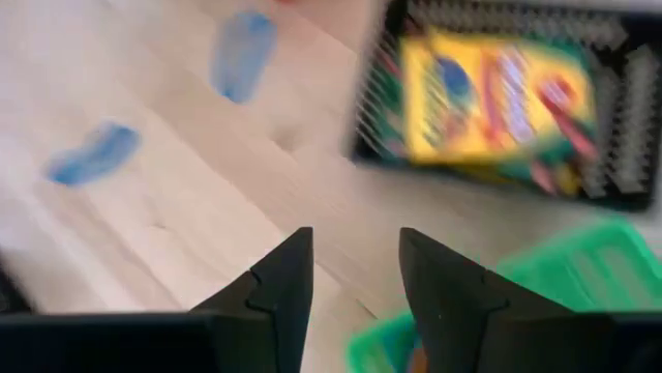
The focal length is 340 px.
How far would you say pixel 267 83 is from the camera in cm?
27.2

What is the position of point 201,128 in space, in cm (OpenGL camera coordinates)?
(-10.6, 4.6, -27.7)

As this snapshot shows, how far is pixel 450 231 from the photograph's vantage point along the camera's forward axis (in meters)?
0.226

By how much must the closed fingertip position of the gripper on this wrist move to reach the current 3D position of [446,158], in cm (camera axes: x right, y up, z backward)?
(5.6, 3.4, -8.2)

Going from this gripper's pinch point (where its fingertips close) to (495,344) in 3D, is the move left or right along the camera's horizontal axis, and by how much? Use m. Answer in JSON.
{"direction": "right", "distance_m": 0.018}

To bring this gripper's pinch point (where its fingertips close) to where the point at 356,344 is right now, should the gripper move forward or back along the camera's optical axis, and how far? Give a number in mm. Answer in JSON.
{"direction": "forward", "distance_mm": 61}

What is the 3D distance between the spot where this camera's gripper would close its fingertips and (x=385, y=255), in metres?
0.130

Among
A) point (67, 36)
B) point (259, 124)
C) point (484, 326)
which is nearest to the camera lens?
point (484, 326)

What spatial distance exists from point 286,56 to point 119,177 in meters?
0.175

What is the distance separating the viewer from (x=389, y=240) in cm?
23.3

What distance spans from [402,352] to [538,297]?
141mm

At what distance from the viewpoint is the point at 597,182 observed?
18.2 cm

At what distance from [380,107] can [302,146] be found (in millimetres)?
73

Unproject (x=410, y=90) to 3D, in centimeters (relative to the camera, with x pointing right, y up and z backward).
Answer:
(4.8, 5.6, -20.1)

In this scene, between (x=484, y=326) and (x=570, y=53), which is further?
(x=570, y=53)

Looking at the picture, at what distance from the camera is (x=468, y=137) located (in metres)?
0.189

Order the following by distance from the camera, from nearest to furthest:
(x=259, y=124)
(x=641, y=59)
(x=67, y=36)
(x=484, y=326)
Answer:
1. (x=484, y=326)
2. (x=641, y=59)
3. (x=259, y=124)
4. (x=67, y=36)

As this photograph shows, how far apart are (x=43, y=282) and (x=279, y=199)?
219mm

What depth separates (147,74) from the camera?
0.297 meters

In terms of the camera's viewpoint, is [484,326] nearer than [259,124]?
Yes

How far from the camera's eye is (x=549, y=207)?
0.217 metres

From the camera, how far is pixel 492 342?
58 mm

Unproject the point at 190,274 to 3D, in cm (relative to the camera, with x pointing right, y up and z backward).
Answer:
(-10.7, -6.9, -25.7)

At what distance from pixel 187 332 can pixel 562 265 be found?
0.783 ft

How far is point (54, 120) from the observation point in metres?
0.309

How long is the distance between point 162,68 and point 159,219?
0.133 metres

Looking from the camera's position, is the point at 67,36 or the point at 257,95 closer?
the point at 257,95
